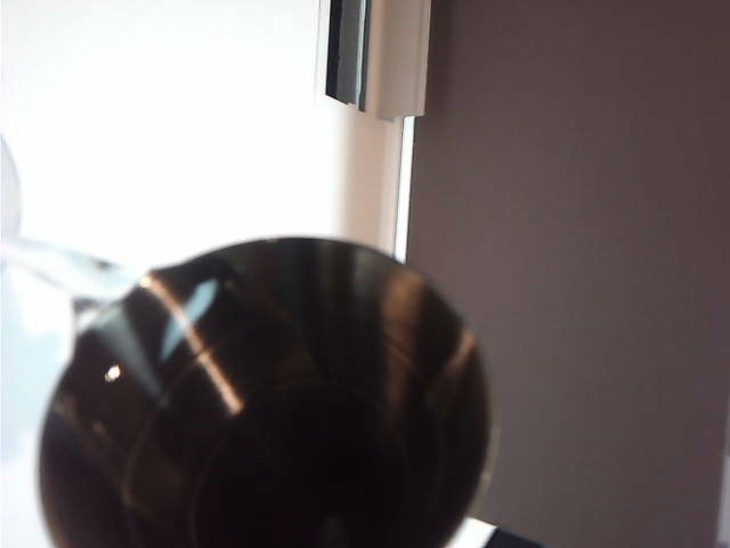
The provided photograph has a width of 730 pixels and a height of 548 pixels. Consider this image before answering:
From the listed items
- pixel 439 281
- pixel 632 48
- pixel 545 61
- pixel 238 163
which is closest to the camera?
pixel 238 163

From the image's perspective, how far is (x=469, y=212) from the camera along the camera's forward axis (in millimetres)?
554

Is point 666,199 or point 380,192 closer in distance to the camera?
point 666,199

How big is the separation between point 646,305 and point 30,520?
1.598 feet

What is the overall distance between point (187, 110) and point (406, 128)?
29.7 centimetres

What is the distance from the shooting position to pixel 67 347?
1.077 ft

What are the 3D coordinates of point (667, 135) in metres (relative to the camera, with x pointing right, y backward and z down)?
(0.256, -0.451, -0.118)

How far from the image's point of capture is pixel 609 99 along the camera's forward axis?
0.476 m

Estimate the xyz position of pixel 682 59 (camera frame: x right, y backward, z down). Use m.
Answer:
(0.266, -0.444, -0.181)

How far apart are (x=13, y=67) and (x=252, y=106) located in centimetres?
17.9

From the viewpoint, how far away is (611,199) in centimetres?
47.4

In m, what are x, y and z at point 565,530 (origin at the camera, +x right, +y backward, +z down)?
(0.184, -0.495, 0.245)

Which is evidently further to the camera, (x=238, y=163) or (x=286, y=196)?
(x=286, y=196)

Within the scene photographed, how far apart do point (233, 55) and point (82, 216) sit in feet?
0.585

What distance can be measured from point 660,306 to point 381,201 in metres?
0.304

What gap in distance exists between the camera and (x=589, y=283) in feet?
1.586

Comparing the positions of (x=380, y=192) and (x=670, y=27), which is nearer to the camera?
(x=670, y=27)

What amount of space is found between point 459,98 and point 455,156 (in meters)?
0.062

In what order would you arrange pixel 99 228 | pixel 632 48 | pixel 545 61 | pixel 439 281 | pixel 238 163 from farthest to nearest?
pixel 439 281
pixel 545 61
pixel 632 48
pixel 238 163
pixel 99 228

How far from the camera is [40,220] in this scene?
0.310 meters

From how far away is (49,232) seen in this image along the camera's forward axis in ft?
1.031

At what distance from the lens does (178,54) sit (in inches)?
14.86

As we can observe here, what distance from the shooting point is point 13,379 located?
303 millimetres
